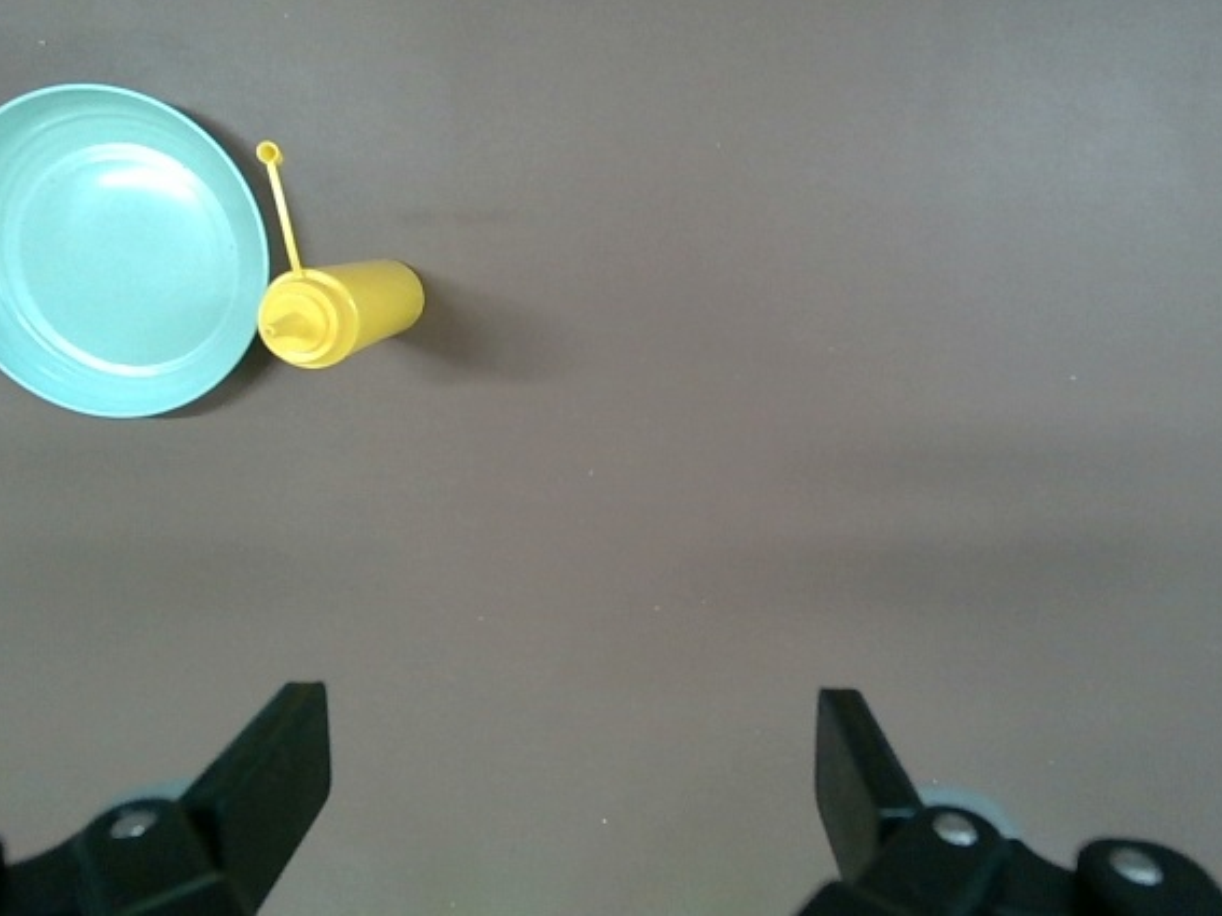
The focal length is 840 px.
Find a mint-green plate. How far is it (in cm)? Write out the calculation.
Location: (104, 257)
Opposite edges: (103, 87), (103, 414)
Apparent size = 414 - 87 = 327 px
Real size ≈ 19.7 cm
Depth = focal length · real size / apparent size = 840 · 19.7 / 327 = 50.6 cm
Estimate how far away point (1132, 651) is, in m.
0.579
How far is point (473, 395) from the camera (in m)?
0.541
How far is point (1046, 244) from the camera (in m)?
0.526
